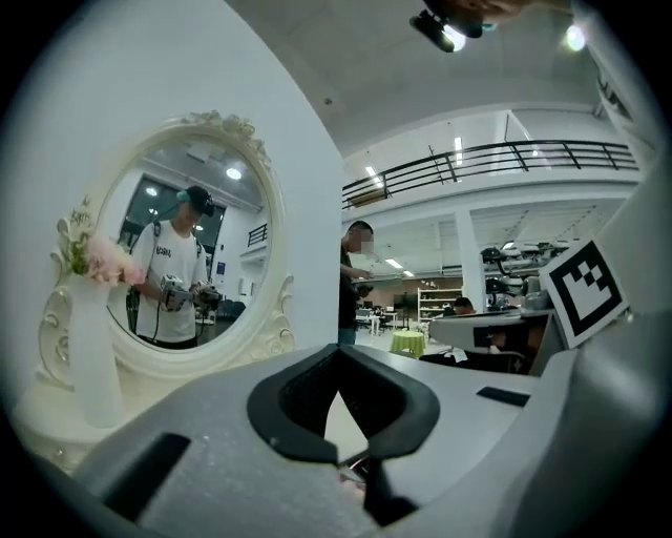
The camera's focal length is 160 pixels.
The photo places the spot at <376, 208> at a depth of 2.67m.
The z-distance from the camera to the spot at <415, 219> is 2.31m.
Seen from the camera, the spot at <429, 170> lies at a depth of 2.56m.
